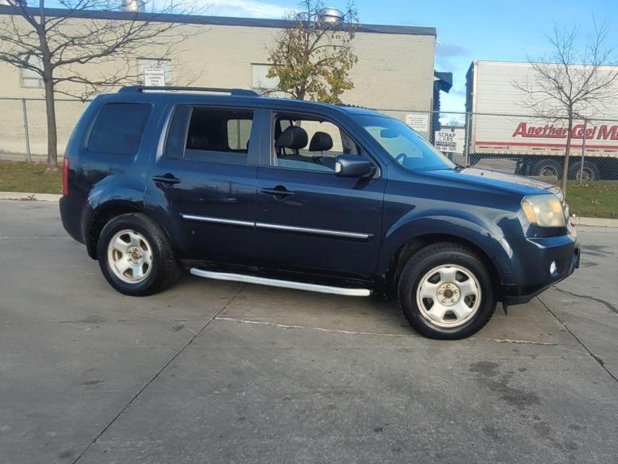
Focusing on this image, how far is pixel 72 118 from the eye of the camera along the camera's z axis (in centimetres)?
2379

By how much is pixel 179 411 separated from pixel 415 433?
133 cm

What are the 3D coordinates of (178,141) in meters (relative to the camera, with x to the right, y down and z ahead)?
(-1.14, -0.81, 5.07)

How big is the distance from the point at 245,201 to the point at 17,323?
80.8 inches

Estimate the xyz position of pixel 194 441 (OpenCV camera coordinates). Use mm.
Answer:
(-580, 1076, 2956)

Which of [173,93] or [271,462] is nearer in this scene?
[271,462]

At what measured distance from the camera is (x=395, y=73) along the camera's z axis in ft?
74.0

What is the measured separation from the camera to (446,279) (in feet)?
13.7

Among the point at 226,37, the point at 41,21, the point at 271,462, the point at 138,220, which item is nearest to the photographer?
the point at 271,462

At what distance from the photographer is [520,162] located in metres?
17.4

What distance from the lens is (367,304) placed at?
17.1 ft

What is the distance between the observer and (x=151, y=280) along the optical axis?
5255mm

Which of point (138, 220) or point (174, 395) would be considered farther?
point (138, 220)

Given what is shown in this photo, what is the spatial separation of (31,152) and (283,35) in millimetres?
13986

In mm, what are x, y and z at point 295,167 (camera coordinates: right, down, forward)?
(-106, -539, 4643)

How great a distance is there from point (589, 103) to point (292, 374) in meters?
15.6

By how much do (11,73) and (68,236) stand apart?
63.0 feet

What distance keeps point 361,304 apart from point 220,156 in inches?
73.9

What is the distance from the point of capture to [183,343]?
4.27 m

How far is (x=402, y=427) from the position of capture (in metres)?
3.04

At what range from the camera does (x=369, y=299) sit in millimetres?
5393

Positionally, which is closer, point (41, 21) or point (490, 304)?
point (490, 304)

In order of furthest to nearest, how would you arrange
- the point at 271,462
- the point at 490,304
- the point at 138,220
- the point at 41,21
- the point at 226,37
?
the point at 226,37 > the point at 41,21 > the point at 138,220 > the point at 490,304 > the point at 271,462
